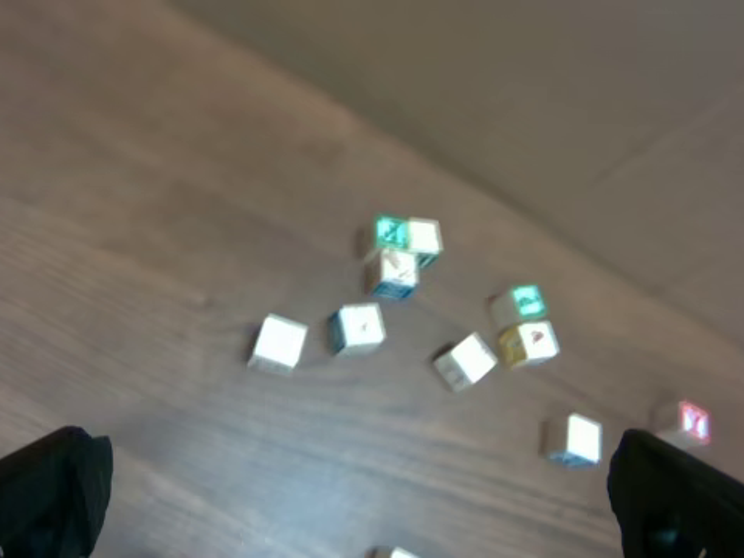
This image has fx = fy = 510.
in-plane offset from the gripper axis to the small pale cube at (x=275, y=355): Left: 0.046 meters and down: 0.129 meters
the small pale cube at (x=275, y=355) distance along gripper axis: 0.222 meters
